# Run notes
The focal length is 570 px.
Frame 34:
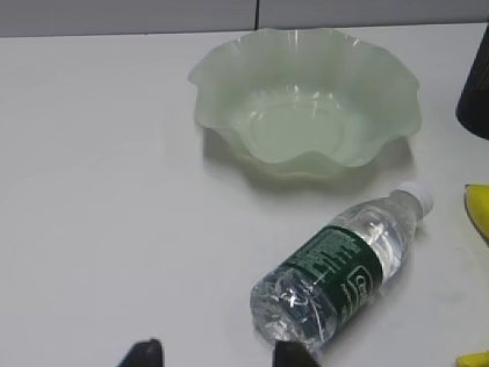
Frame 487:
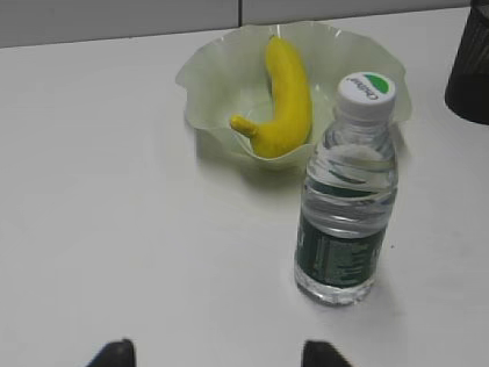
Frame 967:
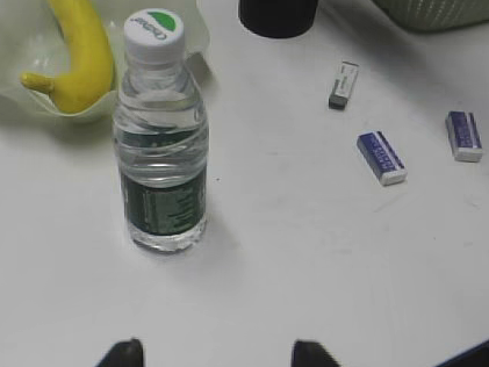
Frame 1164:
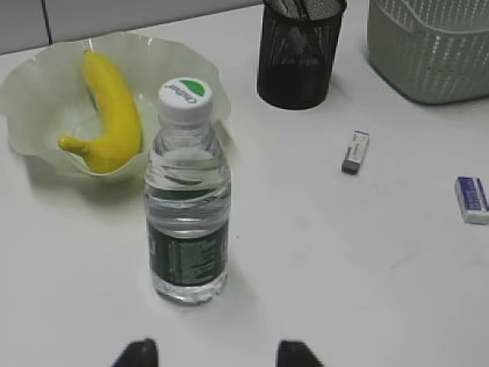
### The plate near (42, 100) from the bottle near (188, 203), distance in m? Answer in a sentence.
The plate near (42, 100) and the bottle near (188, 203) sit about 0.277 meters from each other.

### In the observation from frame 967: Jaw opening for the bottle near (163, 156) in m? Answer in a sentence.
The real-world width of the bottle near (163, 156) is close to 0.054 meters.

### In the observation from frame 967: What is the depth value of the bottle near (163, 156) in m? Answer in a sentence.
The bottle near (163, 156) has a depth from the camera of 0.325 meters.

